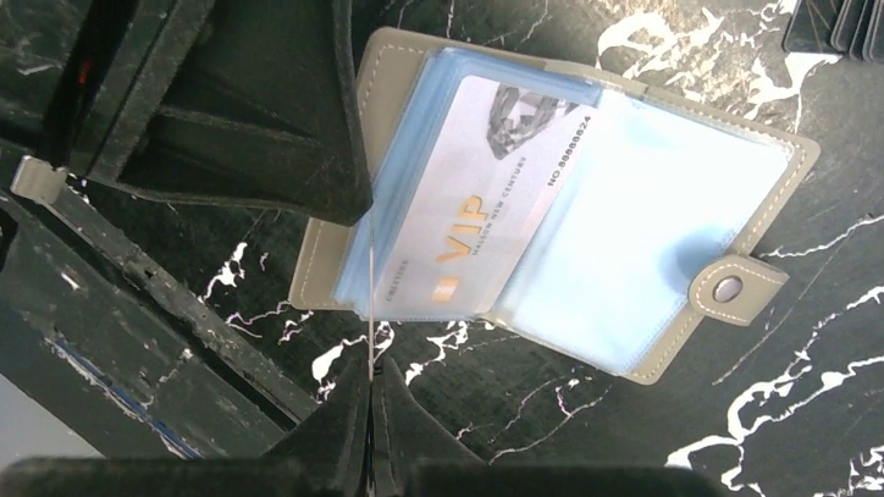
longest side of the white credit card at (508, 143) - 8.7cm
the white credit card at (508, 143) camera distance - 16.3cm
